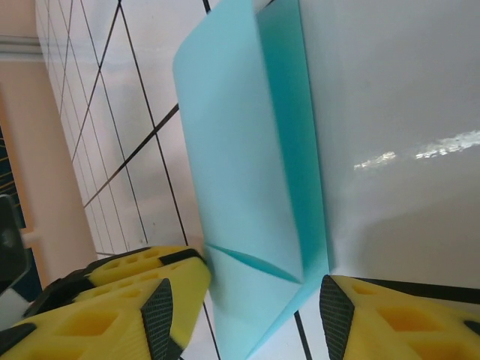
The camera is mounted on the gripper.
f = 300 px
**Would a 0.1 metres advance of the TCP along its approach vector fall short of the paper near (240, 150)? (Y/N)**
N

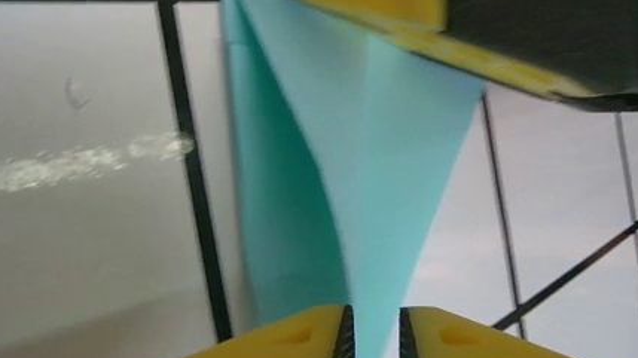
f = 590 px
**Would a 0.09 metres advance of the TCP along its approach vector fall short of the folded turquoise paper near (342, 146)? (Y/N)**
N

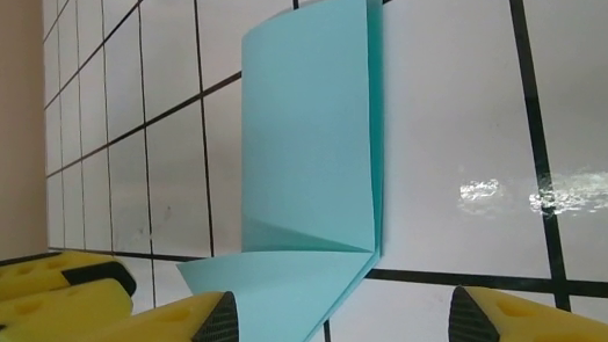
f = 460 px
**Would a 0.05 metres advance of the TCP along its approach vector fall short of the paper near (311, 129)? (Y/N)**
Y

